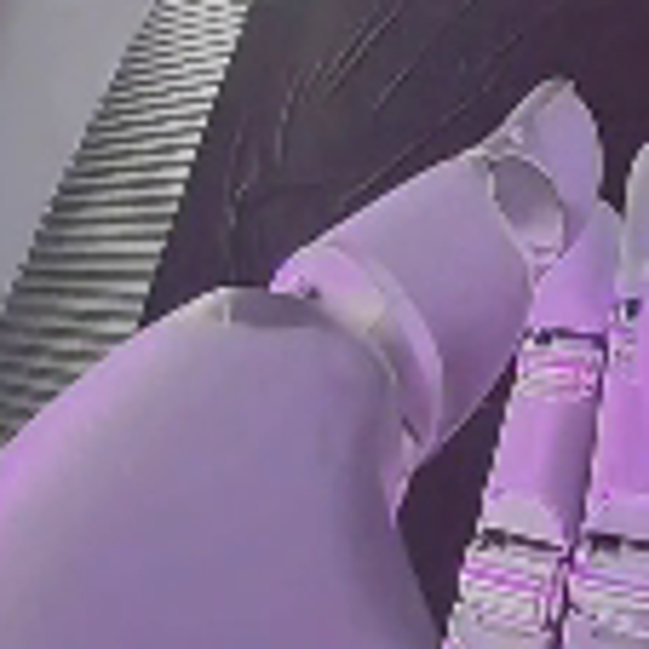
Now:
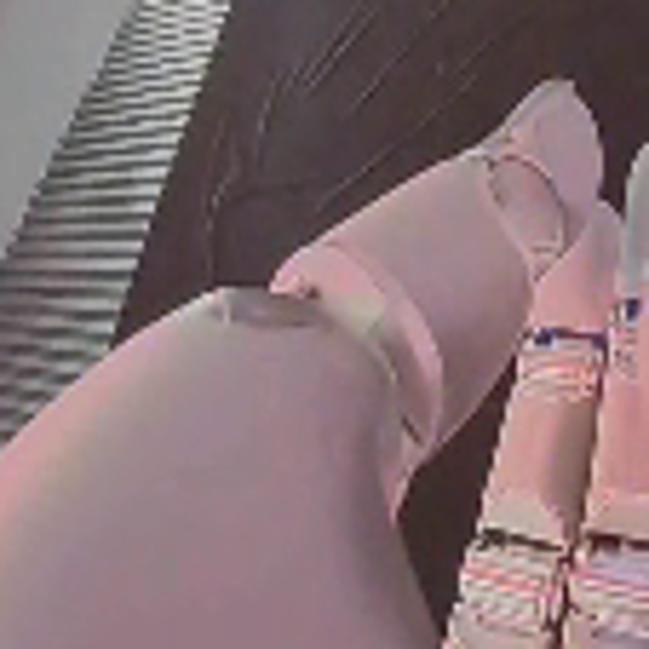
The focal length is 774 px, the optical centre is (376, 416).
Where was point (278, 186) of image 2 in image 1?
[299, 187]
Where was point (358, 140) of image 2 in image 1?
[380, 140]
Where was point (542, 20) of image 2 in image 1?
[564, 17]
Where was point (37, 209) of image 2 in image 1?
[57, 210]
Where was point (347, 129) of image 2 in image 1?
[368, 129]
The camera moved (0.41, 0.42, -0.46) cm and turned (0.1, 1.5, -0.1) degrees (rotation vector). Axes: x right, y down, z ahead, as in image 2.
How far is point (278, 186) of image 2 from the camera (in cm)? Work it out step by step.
Match in image 1: (299, 187)
Lens distortion: too large to triangulate
Depth ≈ 115.6 cm
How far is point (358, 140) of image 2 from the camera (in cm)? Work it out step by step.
Match in image 1: (380, 140)
Lens distortion: too large to triangulate
Depth ≈ 112.8 cm
